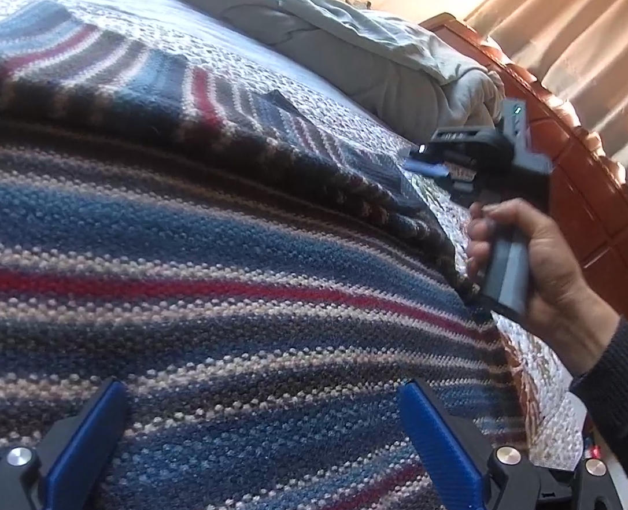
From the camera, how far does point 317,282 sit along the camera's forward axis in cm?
19.4

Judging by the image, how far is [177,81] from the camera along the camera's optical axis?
226 mm

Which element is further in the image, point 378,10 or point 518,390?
point 378,10

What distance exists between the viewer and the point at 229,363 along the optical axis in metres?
0.124

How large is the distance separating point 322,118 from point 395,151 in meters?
0.211

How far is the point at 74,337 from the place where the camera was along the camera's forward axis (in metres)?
0.089

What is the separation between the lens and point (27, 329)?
0.258 ft

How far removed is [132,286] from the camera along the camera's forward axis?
117 millimetres

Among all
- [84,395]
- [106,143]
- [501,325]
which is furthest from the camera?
[501,325]

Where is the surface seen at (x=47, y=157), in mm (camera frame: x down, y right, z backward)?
(-47, -115, -120)

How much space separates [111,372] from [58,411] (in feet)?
0.075

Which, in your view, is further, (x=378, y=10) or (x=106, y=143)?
(x=378, y=10)

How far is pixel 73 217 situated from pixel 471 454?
6.12 inches

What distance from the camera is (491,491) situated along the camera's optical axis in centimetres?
6.2

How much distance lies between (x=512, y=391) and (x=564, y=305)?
0.138 metres

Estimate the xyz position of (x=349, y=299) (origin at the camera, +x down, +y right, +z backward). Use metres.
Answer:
(0.025, 0.020, -0.201)

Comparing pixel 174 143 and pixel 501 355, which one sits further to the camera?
pixel 501 355

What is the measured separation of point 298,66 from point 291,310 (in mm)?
702

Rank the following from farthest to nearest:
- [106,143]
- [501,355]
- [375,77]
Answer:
[375,77] > [501,355] > [106,143]

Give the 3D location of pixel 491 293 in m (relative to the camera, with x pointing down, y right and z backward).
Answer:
(0.027, 0.142, -0.256)

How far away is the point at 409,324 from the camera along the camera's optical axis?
9.20 inches

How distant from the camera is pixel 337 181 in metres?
0.272

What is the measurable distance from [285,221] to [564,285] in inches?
8.59
